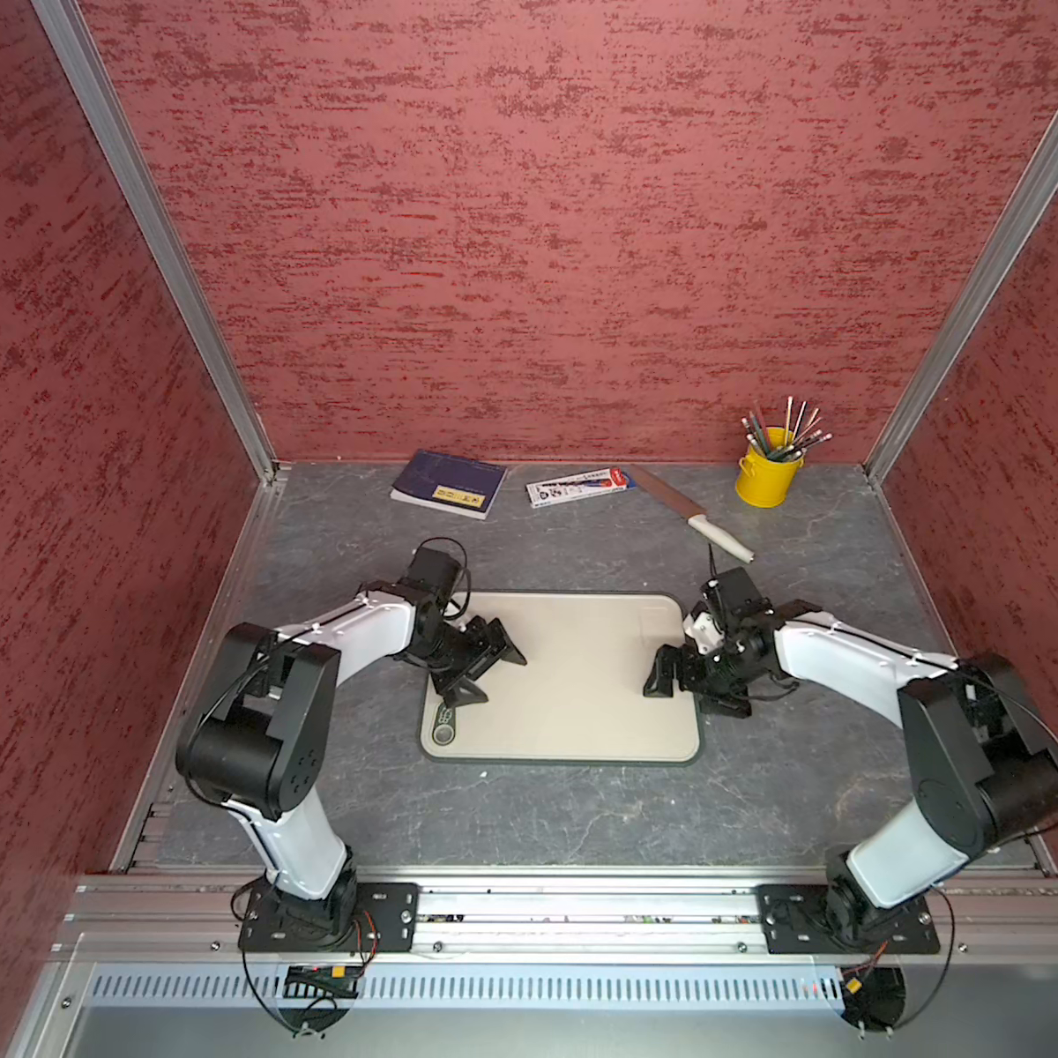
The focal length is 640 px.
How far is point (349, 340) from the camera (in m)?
1.056
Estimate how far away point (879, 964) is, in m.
0.728
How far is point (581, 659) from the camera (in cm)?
96.5
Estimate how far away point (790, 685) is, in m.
0.763
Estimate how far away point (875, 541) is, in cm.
113.6
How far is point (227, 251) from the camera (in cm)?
94.2
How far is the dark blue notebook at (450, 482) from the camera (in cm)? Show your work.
Physical span ~ 18.7 cm
Endpoints: (404, 470), (497, 495)
Span in the image = sqrt((497 - 404)**2 + (495 - 470)**2) = 96 px
Depth = focal length * physical span / span in the image = 640 * 18.7 / 96 = 124.7 cm
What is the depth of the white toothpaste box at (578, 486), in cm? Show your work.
Physical span ~ 20.5 cm
Endpoints: (526, 497), (630, 475)
Span in the image = sqrt((630 - 526)**2 + (497 - 475)**2) = 106 px
Depth = focal length * physical span / span in the image = 640 * 20.5 / 106 = 123.8 cm
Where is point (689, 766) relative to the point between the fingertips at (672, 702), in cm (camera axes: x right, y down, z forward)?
1.5, 7.7, -4.0
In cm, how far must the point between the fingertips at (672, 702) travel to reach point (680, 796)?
12.4
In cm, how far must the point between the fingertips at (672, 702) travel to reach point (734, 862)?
21.1
